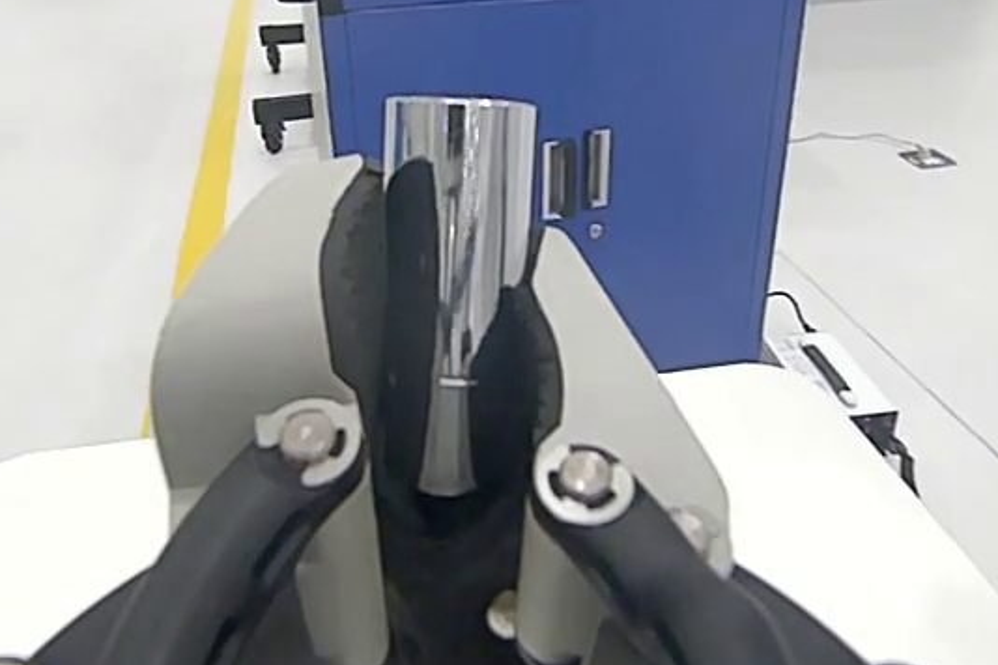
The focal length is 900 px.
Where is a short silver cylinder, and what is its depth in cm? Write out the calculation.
Pixel: (471, 139)
Endpoints: (461, 98), (461, 492)
Size in pixels = 492 − 98 = 394 px
True size ≈ 4.8 cm
Depth = focal length × true size ÷ size in pixels = 900 × 4.8 ÷ 394 = 11.0 cm
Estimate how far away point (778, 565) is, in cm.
49.6
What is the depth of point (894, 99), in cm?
303.6
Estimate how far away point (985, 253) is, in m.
2.08
